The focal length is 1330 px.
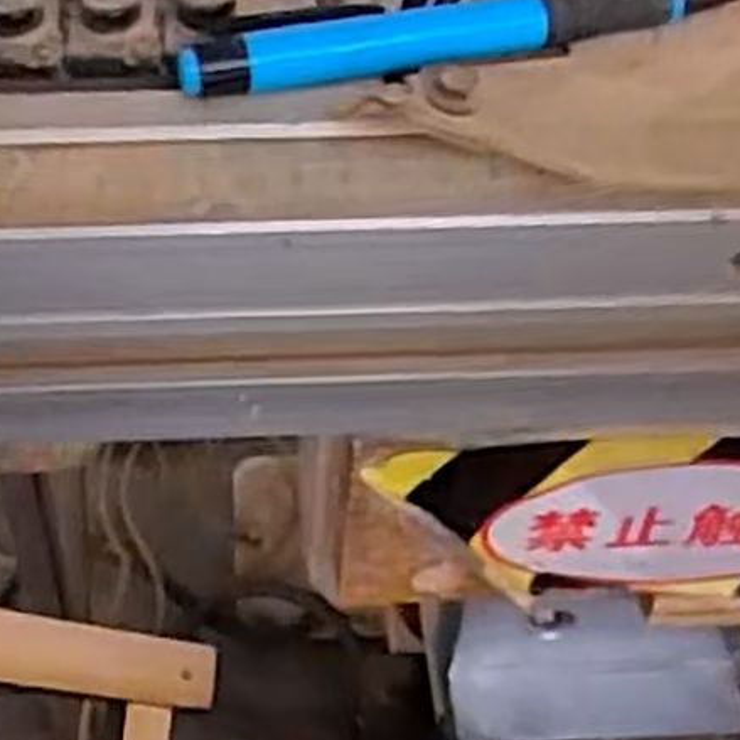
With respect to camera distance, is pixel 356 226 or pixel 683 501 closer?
pixel 356 226

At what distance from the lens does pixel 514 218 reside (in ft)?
0.90

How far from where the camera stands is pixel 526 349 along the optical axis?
30.5 centimetres

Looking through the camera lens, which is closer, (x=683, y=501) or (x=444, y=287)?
(x=444, y=287)

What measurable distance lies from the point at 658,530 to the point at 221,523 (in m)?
1.35

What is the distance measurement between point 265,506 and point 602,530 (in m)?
1.44

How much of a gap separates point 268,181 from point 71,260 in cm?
4.4

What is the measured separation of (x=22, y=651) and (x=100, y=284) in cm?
27.6

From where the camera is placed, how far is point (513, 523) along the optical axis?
36.1 centimetres

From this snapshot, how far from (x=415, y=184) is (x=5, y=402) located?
0.11 meters

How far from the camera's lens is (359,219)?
0.27 metres

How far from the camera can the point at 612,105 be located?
0.921 feet

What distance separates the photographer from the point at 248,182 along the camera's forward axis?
0.883 feet

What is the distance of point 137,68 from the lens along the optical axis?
27.9cm

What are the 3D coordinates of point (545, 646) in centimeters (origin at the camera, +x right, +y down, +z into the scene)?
(5.9, 9.5, 46.9)

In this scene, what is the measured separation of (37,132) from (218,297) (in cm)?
5.1

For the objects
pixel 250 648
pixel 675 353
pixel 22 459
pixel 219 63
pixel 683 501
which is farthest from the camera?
pixel 250 648

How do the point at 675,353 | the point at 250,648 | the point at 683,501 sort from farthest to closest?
the point at 250,648 > the point at 683,501 > the point at 675,353

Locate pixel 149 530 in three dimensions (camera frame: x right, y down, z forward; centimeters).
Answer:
(-28.6, 20.6, 169.7)

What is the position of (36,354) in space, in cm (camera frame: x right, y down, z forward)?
(-7.4, -0.3, 28.9)

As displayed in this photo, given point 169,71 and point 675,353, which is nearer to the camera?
point 169,71

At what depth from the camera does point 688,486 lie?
355mm

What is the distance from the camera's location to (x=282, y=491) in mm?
1831
